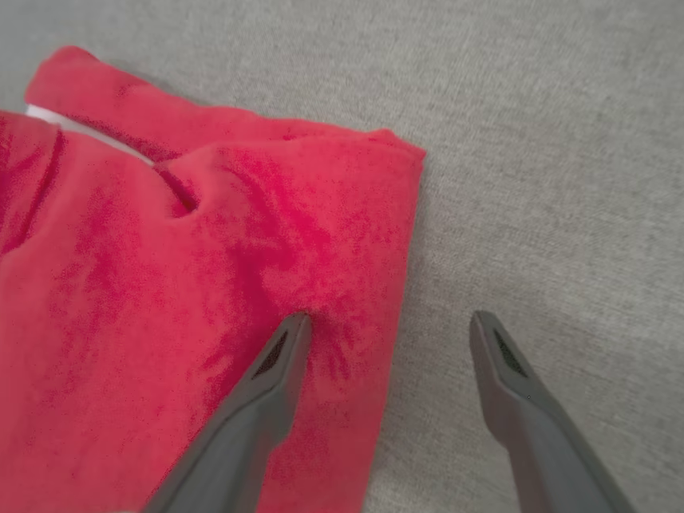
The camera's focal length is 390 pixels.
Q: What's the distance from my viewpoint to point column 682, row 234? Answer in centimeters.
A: Depth: 11.1 centimeters.
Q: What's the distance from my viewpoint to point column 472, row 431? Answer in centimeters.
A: Depth: 12.2 centimeters.
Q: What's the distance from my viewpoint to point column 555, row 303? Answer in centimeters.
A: Depth: 11.9 centimeters.
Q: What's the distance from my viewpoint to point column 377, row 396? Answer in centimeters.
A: Depth: 12.2 centimeters.
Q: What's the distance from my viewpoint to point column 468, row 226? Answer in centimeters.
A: Depth: 13.2 centimeters.
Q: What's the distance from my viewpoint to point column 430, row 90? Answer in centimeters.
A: Depth: 14.8 centimeters.
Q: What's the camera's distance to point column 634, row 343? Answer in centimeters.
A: 11.0 centimeters, roughly.
